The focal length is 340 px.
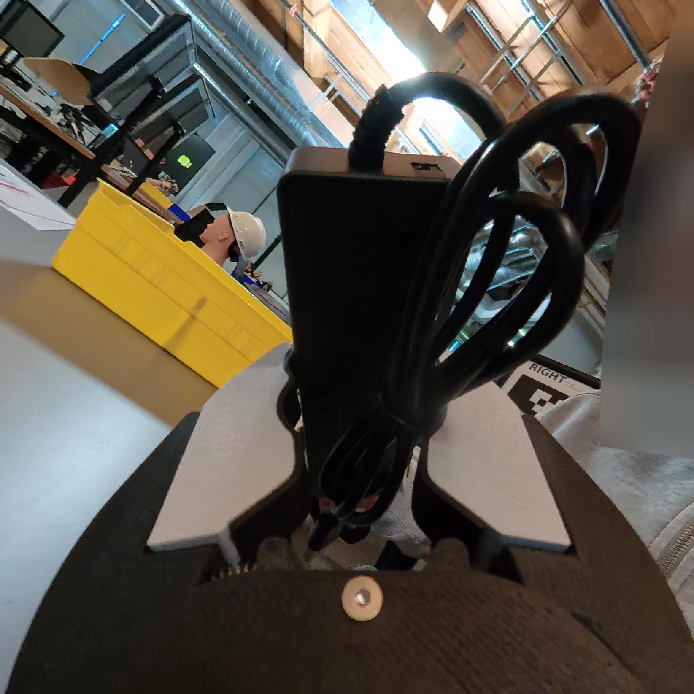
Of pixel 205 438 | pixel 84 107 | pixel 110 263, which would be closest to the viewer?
pixel 205 438

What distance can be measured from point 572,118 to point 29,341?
318 millimetres

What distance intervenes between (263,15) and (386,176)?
6.34 metres

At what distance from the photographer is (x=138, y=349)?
1.179 ft

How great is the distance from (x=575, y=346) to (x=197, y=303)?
3629mm

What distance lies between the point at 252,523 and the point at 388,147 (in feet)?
16.64

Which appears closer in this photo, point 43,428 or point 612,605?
point 612,605

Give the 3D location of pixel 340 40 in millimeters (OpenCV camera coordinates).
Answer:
(-43, -3370, 4004)

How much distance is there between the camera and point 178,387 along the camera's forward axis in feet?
1.14

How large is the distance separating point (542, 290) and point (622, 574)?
0.05 m

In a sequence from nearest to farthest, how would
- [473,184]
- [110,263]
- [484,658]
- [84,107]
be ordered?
[484,658], [473,184], [110,263], [84,107]

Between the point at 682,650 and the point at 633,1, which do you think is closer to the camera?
the point at 682,650

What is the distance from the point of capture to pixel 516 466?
0.233ft

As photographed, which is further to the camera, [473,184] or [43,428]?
[43,428]

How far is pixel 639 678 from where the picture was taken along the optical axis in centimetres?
4.0

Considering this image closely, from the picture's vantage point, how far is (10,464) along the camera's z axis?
6.27 inches

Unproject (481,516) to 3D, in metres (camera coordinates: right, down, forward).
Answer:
(0.026, 0.033, 0.061)

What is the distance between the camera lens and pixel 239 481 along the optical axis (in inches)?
2.84

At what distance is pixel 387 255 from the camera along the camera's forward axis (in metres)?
0.08

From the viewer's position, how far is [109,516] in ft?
0.22

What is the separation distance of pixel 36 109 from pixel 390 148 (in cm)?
353.2

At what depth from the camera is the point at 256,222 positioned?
1.80m

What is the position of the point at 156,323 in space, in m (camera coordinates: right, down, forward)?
(-0.209, -0.023, 0.394)
